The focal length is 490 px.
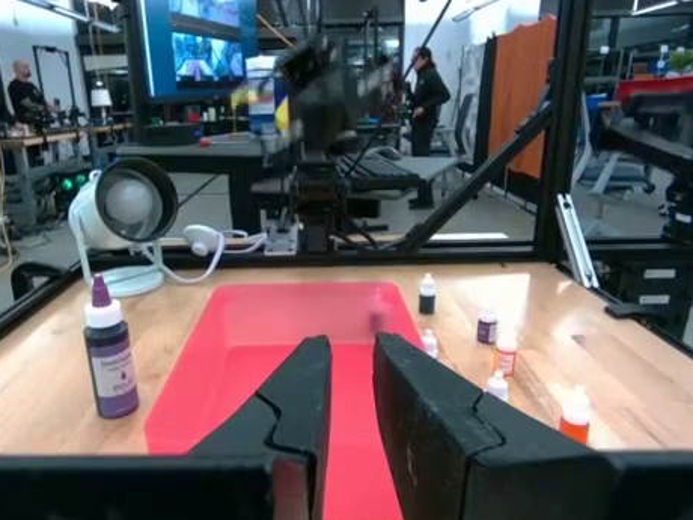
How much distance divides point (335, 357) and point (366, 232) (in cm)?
39.6

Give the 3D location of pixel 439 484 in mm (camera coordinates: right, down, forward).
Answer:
(13, 31, 69)

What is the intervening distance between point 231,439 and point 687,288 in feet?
3.130

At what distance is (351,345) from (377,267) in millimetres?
286

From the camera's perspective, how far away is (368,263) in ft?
2.641

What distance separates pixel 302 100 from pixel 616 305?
0.465m

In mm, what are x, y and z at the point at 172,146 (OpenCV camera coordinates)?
(-503, -326, 1364)

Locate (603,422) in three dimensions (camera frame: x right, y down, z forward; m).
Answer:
(0.206, 0.131, 0.411)

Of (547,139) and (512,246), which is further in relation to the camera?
(512,246)

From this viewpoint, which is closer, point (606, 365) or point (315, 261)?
point (606, 365)

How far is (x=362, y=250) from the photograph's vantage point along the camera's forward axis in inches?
32.14

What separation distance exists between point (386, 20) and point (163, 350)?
4525 millimetres

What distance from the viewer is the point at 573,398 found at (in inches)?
14.84

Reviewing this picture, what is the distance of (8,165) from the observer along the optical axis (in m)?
3.666

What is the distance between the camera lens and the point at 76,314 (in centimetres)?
59.3

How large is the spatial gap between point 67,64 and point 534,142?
4986 mm

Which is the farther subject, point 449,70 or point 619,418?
point 449,70

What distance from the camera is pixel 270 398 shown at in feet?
0.237

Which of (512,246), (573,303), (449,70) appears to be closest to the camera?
(573,303)

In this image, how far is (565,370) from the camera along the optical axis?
493 mm

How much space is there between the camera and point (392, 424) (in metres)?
0.089

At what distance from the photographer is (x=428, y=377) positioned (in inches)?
3.23

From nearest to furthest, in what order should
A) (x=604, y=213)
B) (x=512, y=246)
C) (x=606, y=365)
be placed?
(x=606, y=365)
(x=512, y=246)
(x=604, y=213)
